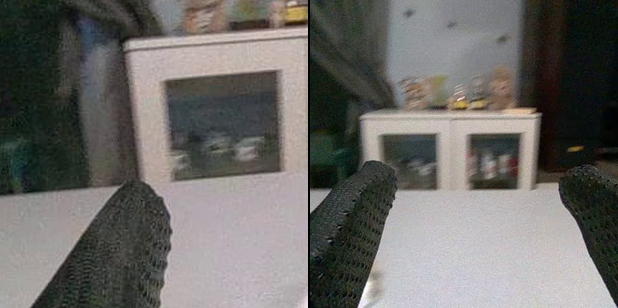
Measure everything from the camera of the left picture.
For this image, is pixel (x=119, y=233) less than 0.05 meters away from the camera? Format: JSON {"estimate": false}
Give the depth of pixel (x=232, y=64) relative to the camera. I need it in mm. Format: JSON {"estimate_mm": 1034}
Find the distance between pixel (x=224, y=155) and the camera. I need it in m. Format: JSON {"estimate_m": 1.133}
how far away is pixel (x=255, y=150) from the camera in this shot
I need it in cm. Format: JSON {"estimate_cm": 112.5}
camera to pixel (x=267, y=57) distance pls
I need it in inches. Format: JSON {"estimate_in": 40.6}
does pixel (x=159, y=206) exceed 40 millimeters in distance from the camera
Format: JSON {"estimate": true}
